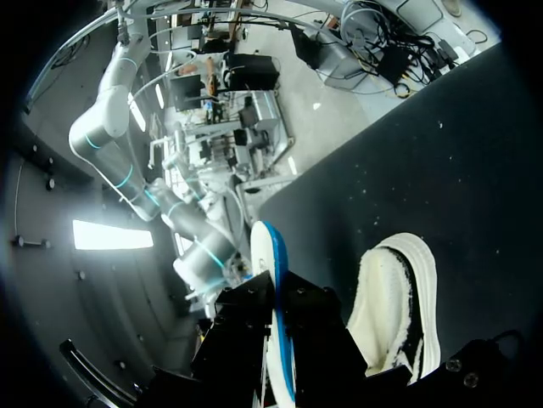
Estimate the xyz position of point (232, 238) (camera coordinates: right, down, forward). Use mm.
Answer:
(-109, 71, 429)

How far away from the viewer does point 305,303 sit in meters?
0.080

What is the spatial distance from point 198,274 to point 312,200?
0.299m

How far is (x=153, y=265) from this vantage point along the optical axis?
3556 millimetres

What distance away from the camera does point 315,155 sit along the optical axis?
146.5 centimetres

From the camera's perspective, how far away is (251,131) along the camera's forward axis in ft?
7.123

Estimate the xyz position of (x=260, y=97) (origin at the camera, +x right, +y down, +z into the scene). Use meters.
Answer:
(-0.190, -1.247, 1.716)

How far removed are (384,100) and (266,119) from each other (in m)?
1.285

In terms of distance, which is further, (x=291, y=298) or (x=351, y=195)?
(x=351, y=195)

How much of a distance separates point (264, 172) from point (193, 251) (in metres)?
2.414

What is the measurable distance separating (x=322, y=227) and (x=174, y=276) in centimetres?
526.4

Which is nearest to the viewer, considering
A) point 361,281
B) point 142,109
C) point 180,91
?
point 361,281

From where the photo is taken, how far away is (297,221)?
41.0cm

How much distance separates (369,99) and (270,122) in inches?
48.11

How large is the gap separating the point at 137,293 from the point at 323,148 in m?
3.990

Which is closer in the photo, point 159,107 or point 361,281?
point 361,281

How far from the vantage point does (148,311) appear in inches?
105.43

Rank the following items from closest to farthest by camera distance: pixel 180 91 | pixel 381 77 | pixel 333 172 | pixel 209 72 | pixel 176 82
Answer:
pixel 333 172
pixel 381 77
pixel 176 82
pixel 180 91
pixel 209 72

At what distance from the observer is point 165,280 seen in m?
4.010

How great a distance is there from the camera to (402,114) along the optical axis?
12.4 cm

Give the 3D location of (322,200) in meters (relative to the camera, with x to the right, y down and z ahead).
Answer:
(0.077, -0.016, 0.296)

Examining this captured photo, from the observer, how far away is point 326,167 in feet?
0.877

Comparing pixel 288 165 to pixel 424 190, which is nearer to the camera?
pixel 424 190
